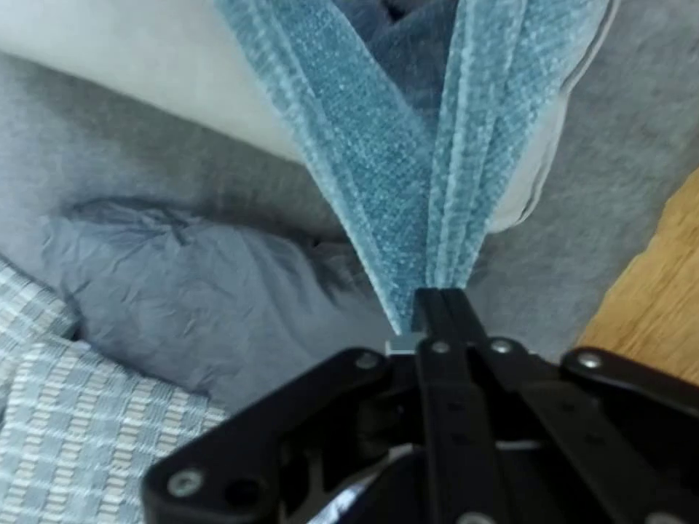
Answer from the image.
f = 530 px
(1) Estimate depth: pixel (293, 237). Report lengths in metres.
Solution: 0.730 m.
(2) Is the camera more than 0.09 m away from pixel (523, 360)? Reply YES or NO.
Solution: YES.
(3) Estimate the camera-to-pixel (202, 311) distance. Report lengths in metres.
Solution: 0.791 m.
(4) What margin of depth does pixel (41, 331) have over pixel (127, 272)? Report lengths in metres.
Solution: 0.292 m.
